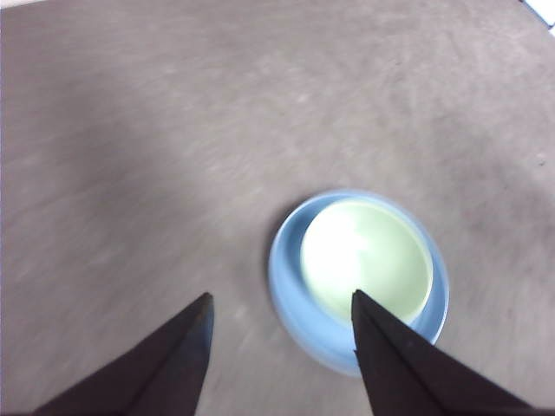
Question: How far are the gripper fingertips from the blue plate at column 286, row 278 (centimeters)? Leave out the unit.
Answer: 29.7

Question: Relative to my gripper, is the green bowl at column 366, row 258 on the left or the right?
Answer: right

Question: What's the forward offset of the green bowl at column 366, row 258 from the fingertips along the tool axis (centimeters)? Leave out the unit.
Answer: 30.1

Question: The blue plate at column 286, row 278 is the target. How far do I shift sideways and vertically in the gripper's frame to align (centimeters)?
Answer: 0.2 to the right; 14.5 down

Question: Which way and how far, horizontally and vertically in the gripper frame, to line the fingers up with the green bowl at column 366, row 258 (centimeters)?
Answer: 9.4 to the right; 14.3 down

